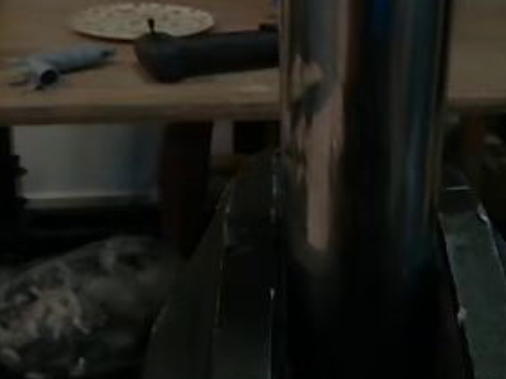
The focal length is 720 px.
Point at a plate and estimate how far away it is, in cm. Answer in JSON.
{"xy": [125, 20], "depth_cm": 84.3}
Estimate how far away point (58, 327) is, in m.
1.151
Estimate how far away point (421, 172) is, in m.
0.071
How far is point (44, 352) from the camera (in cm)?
113.4
